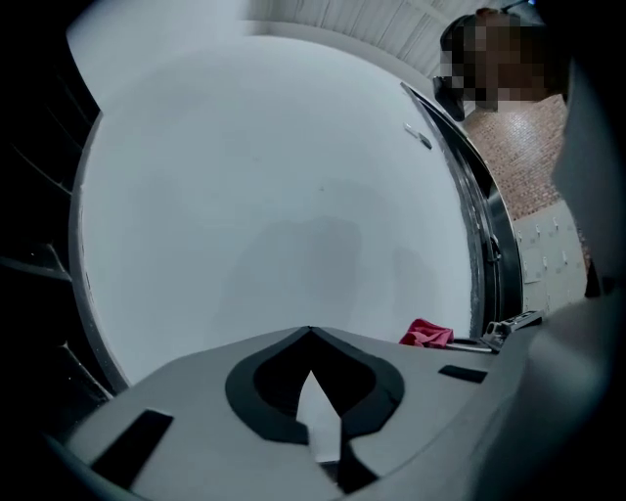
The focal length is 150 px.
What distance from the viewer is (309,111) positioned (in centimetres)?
39.1

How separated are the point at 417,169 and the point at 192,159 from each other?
69.9 centimetres

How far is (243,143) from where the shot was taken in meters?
0.287

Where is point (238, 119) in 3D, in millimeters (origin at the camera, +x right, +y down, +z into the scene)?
(-202, -341, 304)

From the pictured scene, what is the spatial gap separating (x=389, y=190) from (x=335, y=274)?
288 mm

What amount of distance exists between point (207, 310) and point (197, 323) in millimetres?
28

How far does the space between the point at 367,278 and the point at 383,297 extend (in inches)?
2.18

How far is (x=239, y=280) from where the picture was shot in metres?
0.213

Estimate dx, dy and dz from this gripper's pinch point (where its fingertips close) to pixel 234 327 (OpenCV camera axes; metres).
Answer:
(-0.125, 0.070, 0.080)

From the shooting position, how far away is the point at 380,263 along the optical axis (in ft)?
0.946

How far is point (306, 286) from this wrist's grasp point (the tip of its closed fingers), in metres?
0.130

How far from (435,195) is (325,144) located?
0.447m

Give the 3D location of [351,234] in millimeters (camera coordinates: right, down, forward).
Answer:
(78, -22, 290)

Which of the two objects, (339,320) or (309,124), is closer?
(339,320)

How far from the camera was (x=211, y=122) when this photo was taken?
28.0 cm

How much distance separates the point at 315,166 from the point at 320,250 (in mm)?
198

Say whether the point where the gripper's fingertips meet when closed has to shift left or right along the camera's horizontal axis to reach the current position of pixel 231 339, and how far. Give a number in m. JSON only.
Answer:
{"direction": "left", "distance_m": 0.130}

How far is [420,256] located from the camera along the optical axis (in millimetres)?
327

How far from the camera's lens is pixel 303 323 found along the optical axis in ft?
0.715

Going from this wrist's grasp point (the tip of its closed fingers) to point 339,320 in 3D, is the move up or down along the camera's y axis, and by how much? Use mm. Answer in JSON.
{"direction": "down", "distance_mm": 75}

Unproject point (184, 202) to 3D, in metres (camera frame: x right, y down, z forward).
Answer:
(-0.238, -0.080, 0.218)

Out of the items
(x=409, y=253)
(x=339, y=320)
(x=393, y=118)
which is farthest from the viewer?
(x=393, y=118)

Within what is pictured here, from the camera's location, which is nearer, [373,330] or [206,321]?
[206,321]

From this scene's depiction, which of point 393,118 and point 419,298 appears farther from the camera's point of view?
point 393,118

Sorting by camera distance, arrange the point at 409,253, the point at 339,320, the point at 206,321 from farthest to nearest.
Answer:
the point at 409,253
the point at 339,320
the point at 206,321

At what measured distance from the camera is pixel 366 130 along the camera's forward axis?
0.437 metres

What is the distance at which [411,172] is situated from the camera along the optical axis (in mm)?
433
